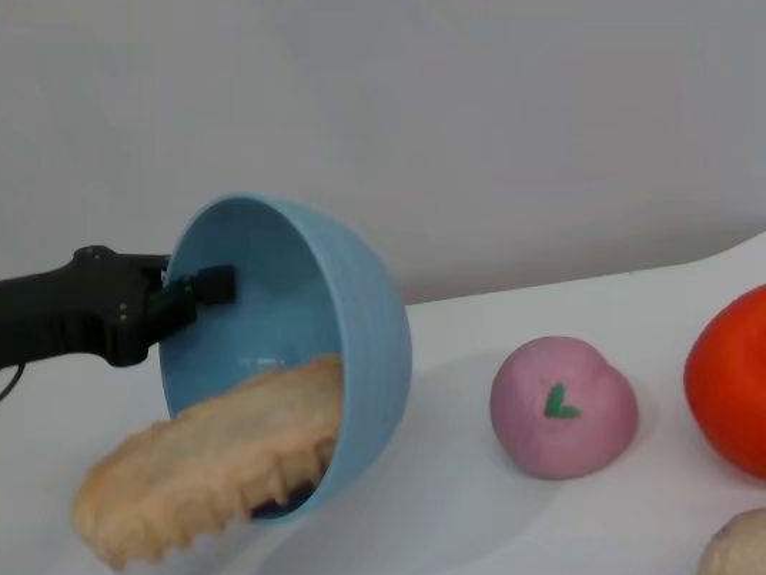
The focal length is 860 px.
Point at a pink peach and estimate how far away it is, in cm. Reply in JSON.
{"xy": [564, 408], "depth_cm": 38.0}
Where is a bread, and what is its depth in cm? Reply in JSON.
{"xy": [241, 450], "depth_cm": 35.9}
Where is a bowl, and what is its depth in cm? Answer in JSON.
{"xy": [317, 294], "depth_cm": 43.6}
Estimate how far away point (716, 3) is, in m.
0.422
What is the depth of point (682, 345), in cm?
42.6
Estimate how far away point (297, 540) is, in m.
0.451
